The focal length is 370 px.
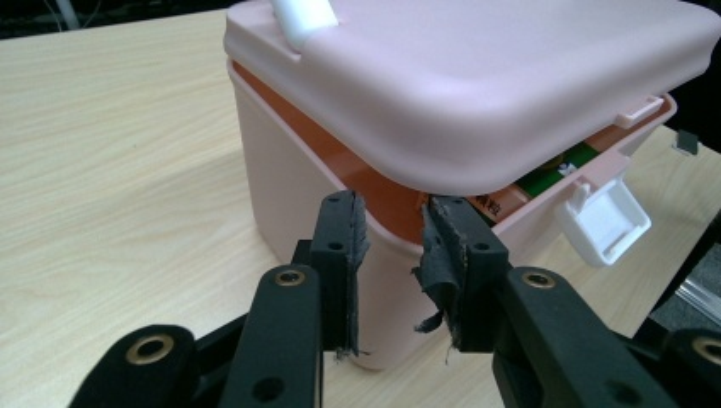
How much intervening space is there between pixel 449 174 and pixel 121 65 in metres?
0.435

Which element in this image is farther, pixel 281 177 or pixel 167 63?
pixel 167 63

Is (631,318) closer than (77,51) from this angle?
Yes

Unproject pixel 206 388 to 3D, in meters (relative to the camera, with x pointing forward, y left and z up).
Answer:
(0.060, 0.025, -0.030)

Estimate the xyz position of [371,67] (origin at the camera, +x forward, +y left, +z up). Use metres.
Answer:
(0.112, -0.003, 0.042)

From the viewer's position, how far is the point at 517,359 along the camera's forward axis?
70mm

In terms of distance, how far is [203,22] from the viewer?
491mm

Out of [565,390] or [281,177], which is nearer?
[565,390]

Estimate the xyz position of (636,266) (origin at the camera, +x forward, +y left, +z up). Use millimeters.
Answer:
(293, -221, -49)

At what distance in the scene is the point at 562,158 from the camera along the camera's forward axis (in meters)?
0.240

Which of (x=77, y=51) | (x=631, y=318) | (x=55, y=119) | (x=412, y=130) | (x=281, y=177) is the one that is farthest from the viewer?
(x=77, y=51)

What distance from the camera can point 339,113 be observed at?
0.391 feet

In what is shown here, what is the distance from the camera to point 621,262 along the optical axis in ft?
0.962

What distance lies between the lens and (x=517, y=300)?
0.066m

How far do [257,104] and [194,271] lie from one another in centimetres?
12.9

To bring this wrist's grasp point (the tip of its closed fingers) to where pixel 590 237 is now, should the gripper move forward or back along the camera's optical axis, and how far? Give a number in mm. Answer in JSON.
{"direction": "forward", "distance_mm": 48}

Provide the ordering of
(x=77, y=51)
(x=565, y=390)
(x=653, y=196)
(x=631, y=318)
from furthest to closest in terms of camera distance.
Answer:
(x=77, y=51)
(x=653, y=196)
(x=631, y=318)
(x=565, y=390)

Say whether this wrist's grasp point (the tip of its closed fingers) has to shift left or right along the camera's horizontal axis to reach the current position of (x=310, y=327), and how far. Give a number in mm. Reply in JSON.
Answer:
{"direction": "left", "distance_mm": 17}

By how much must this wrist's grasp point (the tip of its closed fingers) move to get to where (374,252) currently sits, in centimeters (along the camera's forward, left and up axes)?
(0.5, 0.5, -0.8)

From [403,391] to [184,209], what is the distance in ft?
0.649

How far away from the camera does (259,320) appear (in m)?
0.060

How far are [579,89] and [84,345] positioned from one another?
10.44 inches

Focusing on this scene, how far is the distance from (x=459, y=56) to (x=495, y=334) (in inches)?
3.66

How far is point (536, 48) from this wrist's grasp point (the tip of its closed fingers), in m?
0.084

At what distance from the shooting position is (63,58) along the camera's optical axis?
15.41 inches

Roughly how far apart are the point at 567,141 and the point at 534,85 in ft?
0.136

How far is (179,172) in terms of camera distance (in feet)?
0.984
